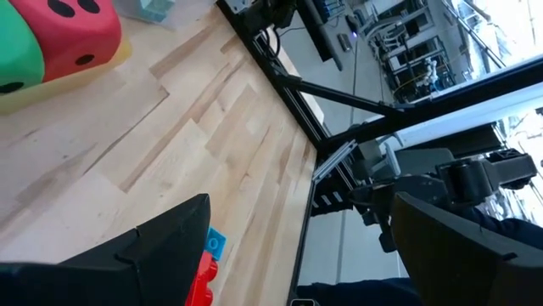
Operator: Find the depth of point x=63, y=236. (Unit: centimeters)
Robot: Approximately 24.3 cm.
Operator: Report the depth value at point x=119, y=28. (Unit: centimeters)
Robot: Looks like 25.6 cm.
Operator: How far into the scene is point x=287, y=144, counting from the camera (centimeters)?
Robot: 62.7 cm from the camera.
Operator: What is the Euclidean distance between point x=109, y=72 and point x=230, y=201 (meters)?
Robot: About 0.236 m apart.
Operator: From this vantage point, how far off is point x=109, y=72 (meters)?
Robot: About 0.327 m from the camera.
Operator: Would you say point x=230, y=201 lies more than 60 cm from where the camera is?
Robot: No.
